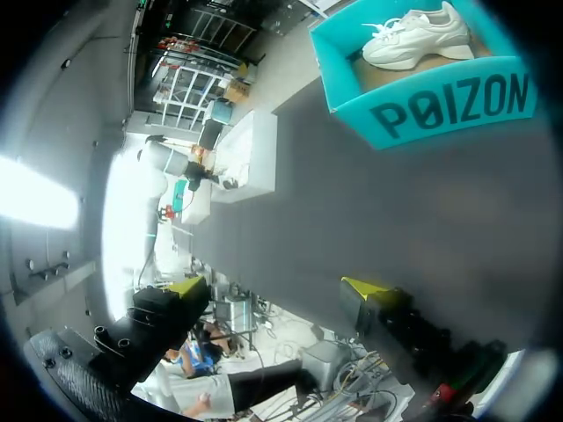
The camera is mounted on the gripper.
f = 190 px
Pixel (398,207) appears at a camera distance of 0.28 m.
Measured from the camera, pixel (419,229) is 0.24 m away.
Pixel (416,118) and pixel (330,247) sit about 0.32 m from each other.
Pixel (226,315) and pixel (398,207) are 2.13 m apart.
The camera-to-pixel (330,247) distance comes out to 0.40 m.
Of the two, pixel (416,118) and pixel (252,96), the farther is pixel (252,96).
